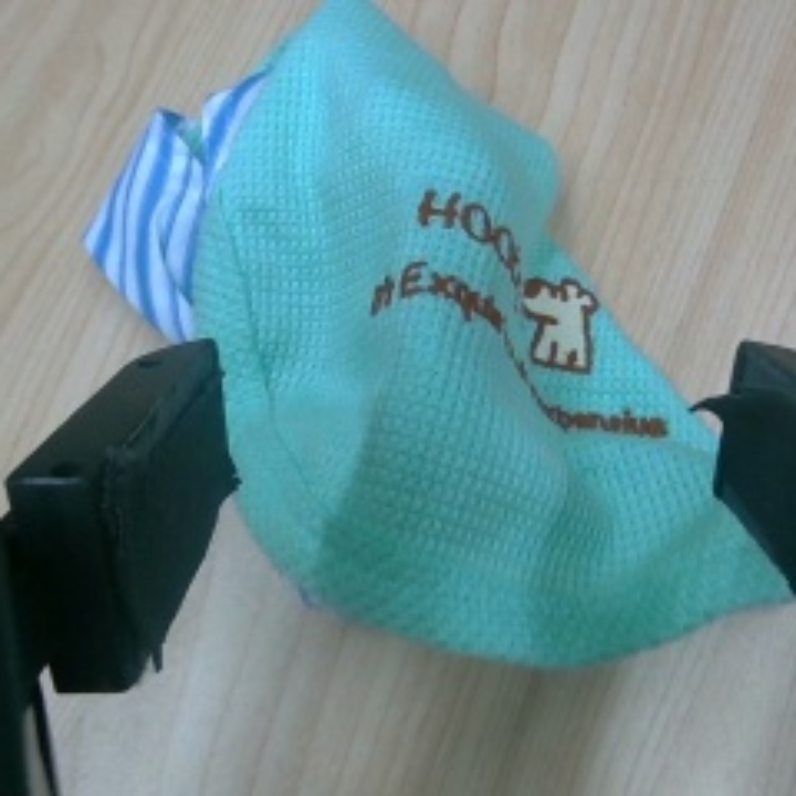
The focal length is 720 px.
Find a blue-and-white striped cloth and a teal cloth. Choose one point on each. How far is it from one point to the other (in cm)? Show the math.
Blue-and-white striped cloth: at (140, 240), depth ≈ 19.1 cm
Teal cloth: at (472, 452), depth ≈ 13.5 cm
Offset across the image ≈ 9.9 cm
Depth offset = 19.1 - 13.5 = 5.6 cm
Total distance = √(offset across the image² + depth offset²) = √(9.9² + 5.6²) = 11.4 cm
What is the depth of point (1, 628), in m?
0.060
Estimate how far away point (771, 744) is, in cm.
14.8
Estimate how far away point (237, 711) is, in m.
0.163
